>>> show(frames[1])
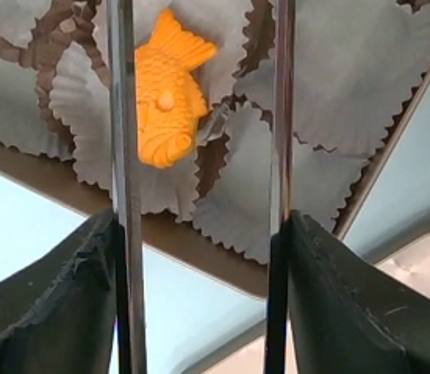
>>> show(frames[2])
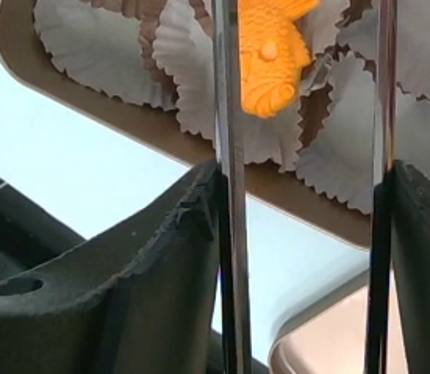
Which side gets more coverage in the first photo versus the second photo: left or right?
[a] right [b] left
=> [a]
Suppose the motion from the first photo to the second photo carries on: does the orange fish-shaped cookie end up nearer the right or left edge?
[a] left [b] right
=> [b]
